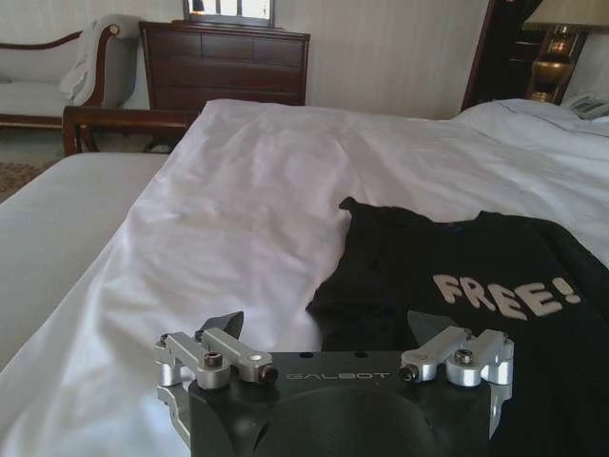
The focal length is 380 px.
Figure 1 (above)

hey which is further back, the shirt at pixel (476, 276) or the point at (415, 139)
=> the point at (415, 139)
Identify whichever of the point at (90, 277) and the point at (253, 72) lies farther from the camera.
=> the point at (253, 72)
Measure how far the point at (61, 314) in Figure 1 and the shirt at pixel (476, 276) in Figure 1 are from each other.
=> 50.4 cm
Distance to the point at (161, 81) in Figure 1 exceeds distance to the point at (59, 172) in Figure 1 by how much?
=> 145.1 cm
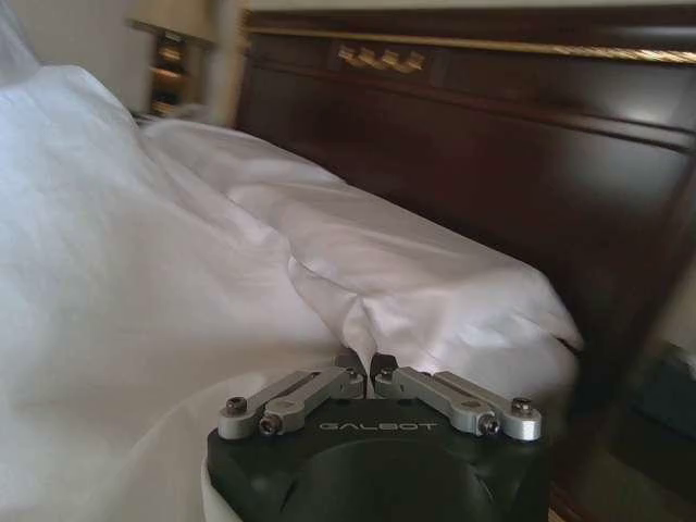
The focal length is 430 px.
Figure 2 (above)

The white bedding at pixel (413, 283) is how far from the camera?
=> 65.7 cm
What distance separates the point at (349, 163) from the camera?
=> 141.6 cm
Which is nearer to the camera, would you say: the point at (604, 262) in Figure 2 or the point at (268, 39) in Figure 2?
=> the point at (604, 262) in Figure 2
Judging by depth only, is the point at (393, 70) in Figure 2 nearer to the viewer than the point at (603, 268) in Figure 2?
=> nope
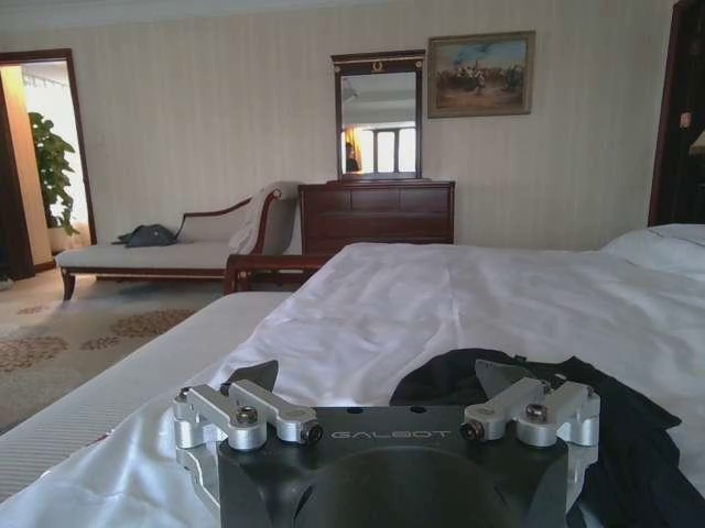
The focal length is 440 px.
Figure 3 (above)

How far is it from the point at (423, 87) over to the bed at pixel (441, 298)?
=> 286.3 cm
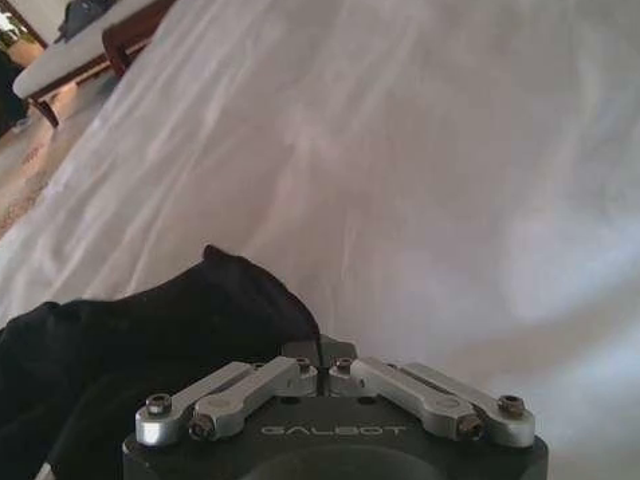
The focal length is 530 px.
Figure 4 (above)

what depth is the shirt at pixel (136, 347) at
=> 29.0 cm
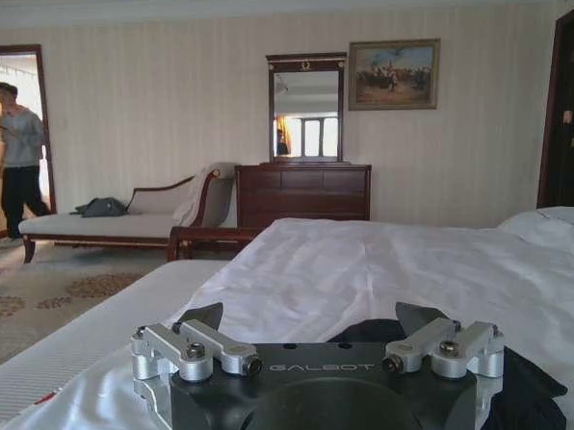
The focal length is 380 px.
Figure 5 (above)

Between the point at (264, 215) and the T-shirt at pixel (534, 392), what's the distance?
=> 292.1 cm
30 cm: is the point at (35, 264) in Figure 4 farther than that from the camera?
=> yep
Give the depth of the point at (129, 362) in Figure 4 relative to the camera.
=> 28.7 cm
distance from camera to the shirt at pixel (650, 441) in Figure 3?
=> 35.9 cm
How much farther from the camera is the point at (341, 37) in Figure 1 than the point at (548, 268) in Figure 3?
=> 181.9 cm
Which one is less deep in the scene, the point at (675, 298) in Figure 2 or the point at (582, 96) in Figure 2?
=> the point at (675, 298) in Figure 2
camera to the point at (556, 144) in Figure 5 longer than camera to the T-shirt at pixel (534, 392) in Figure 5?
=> yep
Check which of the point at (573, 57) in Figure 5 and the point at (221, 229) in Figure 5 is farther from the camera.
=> the point at (573, 57) in Figure 5
